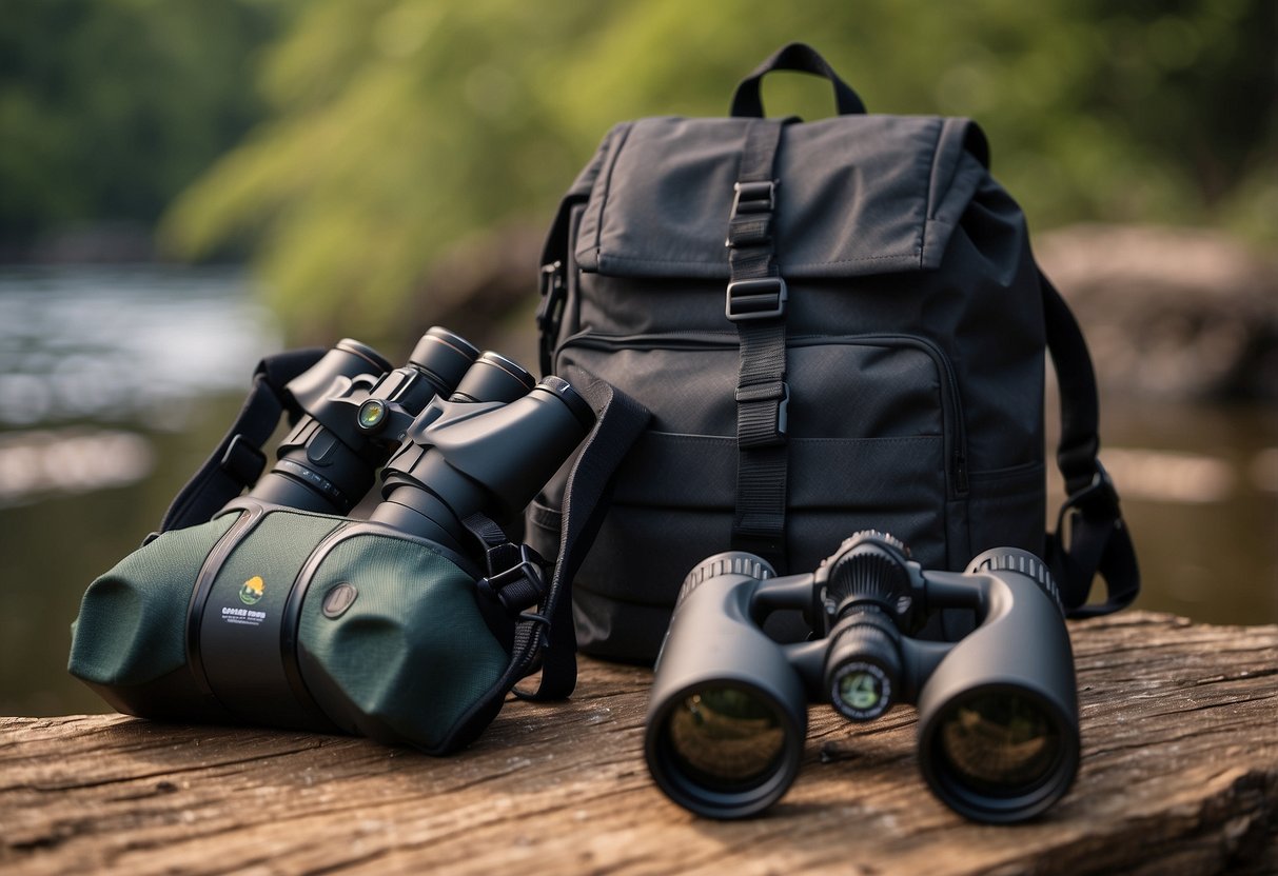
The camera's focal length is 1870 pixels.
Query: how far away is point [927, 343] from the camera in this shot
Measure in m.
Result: The camera is separated from point [927, 343] by 0.941 m.
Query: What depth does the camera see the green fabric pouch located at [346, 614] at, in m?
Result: Seen from the camera, the green fabric pouch located at [346, 614] lies at a depth of 0.800 m.
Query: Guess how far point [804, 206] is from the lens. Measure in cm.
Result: Point [804, 206] is at a depth of 97.8 cm.
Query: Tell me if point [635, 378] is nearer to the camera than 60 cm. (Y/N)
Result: N
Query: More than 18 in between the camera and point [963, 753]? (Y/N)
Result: Y
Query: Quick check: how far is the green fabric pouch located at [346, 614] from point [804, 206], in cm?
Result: Going straight from the green fabric pouch located at [346, 614] to point [804, 206] covers 34.0 cm.
